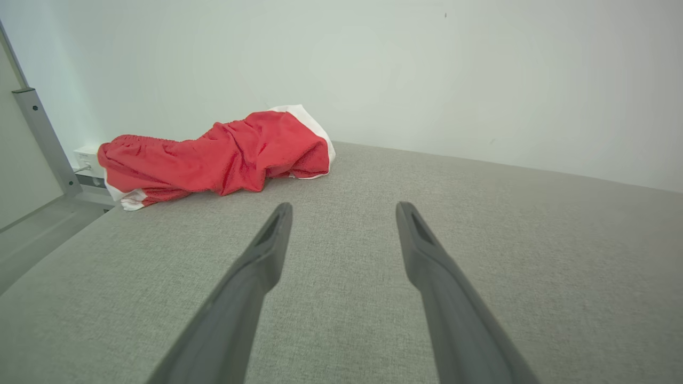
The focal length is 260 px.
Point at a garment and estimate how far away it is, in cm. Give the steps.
Position in the image: (219, 154)
Edge pixels: (105, 179), (329, 137)
Size in pixels = √((329 − 105)² + (179 − 137)²) = 228 px
Real size ≈ 26.1 cm
Depth = focal length × real size ÷ size in pixels = 260 × 26.1 ÷ 228 = 29.8 cm
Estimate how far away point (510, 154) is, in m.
0.627
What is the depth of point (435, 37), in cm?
53.2
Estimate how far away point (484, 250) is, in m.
0.254
